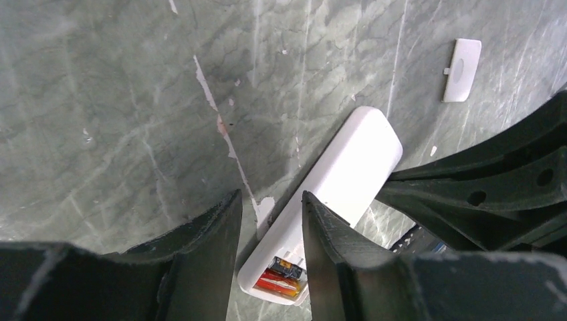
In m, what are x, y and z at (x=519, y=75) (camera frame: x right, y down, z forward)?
(0.261, -0.095, 0.314)

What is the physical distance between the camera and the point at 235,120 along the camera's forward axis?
13.8 centimetres

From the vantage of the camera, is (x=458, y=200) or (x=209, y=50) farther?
(x=458, y=200)

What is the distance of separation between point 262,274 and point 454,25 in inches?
8.79

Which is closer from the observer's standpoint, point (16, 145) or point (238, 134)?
point (16, 145)

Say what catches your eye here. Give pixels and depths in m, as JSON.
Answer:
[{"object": "remote", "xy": [348, 174], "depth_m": 0.171}, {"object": "batteries", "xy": [285, 275], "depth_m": 0.177}]

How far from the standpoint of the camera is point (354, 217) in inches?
7.52

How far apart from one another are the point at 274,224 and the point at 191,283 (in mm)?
100

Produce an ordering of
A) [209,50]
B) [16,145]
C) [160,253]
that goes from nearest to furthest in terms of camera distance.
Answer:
[160,253], [16,145], [209,50]

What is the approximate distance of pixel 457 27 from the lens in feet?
0.713

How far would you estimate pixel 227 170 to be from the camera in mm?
144

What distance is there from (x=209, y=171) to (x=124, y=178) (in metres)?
0.036

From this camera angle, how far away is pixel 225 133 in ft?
0.450

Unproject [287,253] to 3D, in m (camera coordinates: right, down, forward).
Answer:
(0.003, 0.052, 0.164)

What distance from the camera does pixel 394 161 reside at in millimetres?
195

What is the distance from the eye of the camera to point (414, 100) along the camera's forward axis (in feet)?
0.707

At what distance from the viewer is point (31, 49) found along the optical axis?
0.090 meters

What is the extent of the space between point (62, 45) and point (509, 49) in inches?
14.05
